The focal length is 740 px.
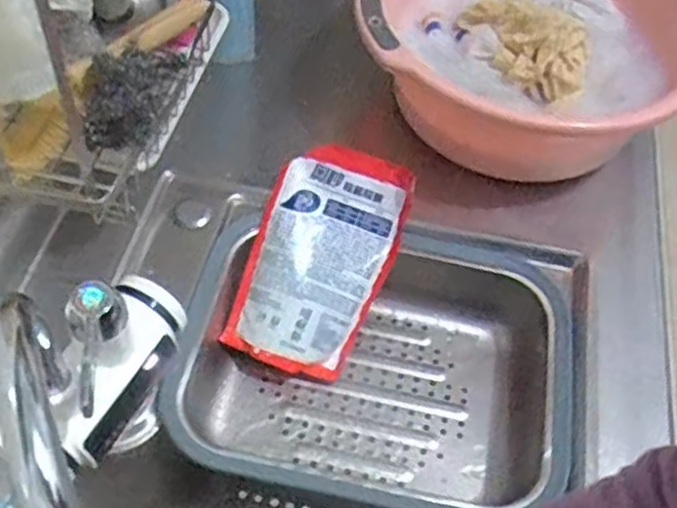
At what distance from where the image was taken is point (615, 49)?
0.804 metres

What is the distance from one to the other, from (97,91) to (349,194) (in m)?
0.275

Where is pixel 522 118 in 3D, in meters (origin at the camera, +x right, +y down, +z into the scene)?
(0.161, -0.119, 0.656)

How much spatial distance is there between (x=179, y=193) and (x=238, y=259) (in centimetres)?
9.5

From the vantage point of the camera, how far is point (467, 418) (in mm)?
717

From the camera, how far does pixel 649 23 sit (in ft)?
3.093

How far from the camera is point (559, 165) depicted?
0.736m

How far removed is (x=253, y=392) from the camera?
71.3cm

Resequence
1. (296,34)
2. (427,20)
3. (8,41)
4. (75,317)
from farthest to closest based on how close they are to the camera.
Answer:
(296,34)
(427,20)
(75,317)
(8,41)

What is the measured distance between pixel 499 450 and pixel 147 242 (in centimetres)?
38.7

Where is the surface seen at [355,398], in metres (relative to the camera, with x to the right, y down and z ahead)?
(0.016, 0.140, 0.721)

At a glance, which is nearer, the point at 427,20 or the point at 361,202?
the point at 361,202

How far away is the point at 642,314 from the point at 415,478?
275mm

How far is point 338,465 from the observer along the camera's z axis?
0.680 m

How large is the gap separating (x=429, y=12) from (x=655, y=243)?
35.0 cm

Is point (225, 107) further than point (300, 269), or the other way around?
point (225, 107)

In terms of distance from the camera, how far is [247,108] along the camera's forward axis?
885 mm

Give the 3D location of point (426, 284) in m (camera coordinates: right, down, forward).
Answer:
(0.090, 0.031, 0.761)

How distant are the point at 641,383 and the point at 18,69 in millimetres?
573

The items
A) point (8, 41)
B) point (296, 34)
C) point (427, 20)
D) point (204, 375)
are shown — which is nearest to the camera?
point (8, 41)

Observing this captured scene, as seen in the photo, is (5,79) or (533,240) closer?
(5,79)

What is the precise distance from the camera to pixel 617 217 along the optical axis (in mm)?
770

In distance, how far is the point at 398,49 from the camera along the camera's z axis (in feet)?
2.270
